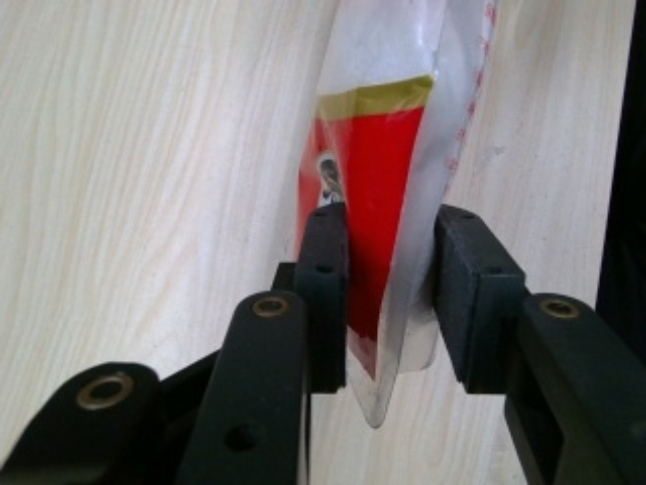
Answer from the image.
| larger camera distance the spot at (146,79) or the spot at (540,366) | The spot at (146,79) |
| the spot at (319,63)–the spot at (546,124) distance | 15 cm |
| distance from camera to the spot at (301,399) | 6 cm |
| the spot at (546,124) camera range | 25 cm |
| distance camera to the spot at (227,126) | 29 cm |
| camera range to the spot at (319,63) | 28 cm |
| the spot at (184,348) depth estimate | 27 cm |
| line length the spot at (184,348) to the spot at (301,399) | 23 cm |
